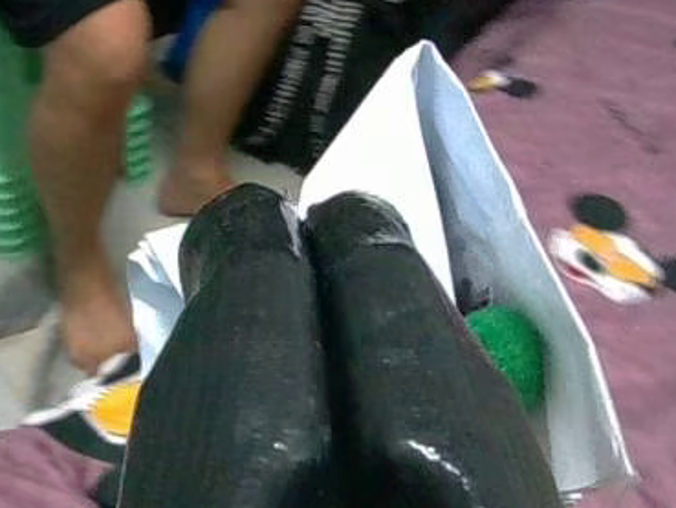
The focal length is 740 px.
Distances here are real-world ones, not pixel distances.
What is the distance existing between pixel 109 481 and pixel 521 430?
38.7 centimetres

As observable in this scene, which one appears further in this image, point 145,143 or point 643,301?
point 145,143

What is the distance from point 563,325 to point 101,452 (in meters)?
0.368

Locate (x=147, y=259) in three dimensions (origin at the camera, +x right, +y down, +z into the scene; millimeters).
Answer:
(-30, 1, 114)

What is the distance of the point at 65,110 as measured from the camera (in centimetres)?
78.6

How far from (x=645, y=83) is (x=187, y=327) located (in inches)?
36.58

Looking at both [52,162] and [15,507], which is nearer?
[15,507]

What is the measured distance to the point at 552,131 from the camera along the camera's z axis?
791 millimetres

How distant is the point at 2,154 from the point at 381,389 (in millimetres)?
1058

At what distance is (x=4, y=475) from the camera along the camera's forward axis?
40.3 cm

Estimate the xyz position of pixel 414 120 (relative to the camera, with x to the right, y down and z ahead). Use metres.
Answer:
(0.011, -0.020, 0.112)

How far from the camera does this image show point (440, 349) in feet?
0.215

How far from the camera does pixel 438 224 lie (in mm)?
114

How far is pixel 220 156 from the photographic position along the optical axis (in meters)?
1.112

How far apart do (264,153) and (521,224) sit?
118.0 cm

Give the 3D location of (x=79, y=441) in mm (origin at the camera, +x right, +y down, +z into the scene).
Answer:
(-152, 110, 432)

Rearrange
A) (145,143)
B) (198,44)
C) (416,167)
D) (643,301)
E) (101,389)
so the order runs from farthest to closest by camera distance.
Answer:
(145,143) → (198,44) → (643,301) → (101,389) → (416,167)

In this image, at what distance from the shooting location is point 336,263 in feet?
0.263

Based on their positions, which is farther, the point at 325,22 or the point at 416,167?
the point at 325,22

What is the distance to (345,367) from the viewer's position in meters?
0.066

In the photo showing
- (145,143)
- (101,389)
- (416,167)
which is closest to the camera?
(416,167)

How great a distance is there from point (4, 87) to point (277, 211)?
3.217 feet

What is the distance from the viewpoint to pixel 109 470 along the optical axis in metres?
0.415
